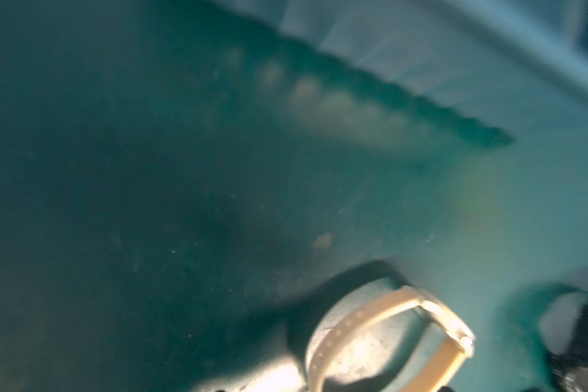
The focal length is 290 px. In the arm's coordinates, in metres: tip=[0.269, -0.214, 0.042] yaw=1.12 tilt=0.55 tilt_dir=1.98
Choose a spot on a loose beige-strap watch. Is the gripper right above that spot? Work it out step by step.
Loose beige-strap watch: at (365, 317)
Going straight down, the gripper lands at: (307, 348)
Gap right in the image ~ 0.023 m
Gap up in the image ~ 0.012 m
Image right, in the arm's axes = (cos(yaw), sin(yaw)) = (cos(1.12), sin(1.12)) = (0.436, 0.900)
Image up, in the arm's axes = (-sin(yaw), cos(yaw)) = (-0.900, 0.436)
Move = gap right * image right + gap up * image up = 0.023 * (0.436, 0.900) + 0.012 * (-0.900, 0.436) = (-0.001, 0.026) m
Target = tip + move = (0.269, -0.214) + (-0.001, 0.026) = (0.268, -0.188) m
Distance to move = sqrt((-0.001)**2 + 0.026**2) = 0.026 m
Lined up (within 0.02 m)? 0.026 >= 0.02, so no
